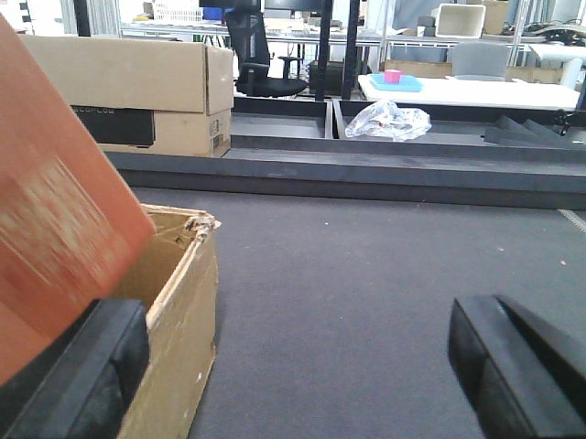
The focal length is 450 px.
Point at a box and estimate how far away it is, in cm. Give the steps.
Location: (145, 96)
Endpoints: (124, 150), (129, 40)
Apparent span = √((129 - 124)² + (150 - 40)²) = 110 px
Actual span ≈ 21.9 cm
Depth = focal length × actual span / apparent span = 450 × 21.9 / 110 = 89.6 cm
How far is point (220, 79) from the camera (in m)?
0.977
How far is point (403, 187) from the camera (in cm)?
93.0
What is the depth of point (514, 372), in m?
0.082
